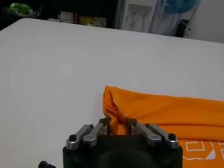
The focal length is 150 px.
- nearer the camera? the T-shirt near (182, 119) or the point at (66, 131)
Answer in a sentence.
- It's the point at (66, 131).
- Farther one, the point at (122, 98) or the point at (33, 50)? Tell me briefly.
- Looks like the point at (33, 50).
- How far into the scene is the point at (41, 45), counting from the camera? In centimeters, please. Answer in a sentence.
- Its depth is about 41.3 cm.
- Estimate depth: the point at (69, 114). In centimeters, please. Answer in a sentence.
- It's roughly 23.0 cm from the lens.
